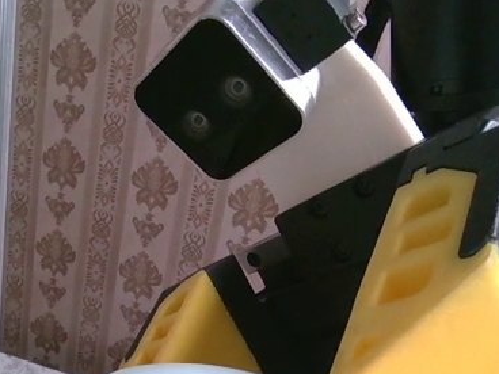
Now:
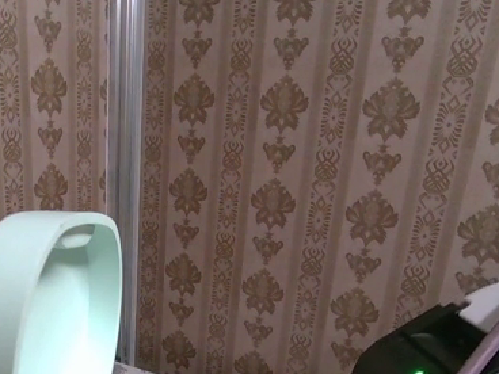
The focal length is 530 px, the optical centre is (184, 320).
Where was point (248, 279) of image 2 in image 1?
[126, 262]
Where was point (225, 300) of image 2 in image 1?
[101, 282]
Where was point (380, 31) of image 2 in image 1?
hidden
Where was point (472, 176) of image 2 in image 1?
hidden
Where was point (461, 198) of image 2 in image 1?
hidden
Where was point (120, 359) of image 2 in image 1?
out of view
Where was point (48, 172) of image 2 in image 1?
out of view
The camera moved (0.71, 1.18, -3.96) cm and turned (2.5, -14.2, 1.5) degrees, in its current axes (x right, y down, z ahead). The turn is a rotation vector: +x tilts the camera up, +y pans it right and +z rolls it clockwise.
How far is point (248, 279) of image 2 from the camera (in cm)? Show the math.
Match in image 1: (126, 262)
Lens distortion: small
Without the rotation = (126, 262) rotated by (-2.5, 14.2, -1.5) degrees = (257, 285)
Disparity in x = 257 - 248 = 9 px, too small to triangulate
Estimated depth ≈ 81.9 cm
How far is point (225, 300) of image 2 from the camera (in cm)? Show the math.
Match in image 1: (101, 282)
Lens distortion: small
Without the rotation = (101, 282) rotated by (-2.5, 14.2, -1.5) degrees = (233, 306)
Disparity in x = 233 - 225 = 8 px, too small to triangulate
Estimated depth ≈ 85.1 cm
